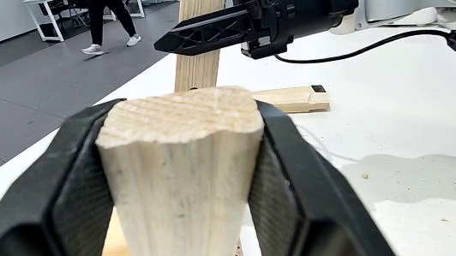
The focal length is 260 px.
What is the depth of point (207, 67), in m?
0.232
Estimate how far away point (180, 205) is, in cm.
7.7
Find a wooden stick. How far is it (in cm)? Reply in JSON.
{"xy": [178, 152], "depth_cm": 6.8}
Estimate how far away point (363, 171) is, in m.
0.309
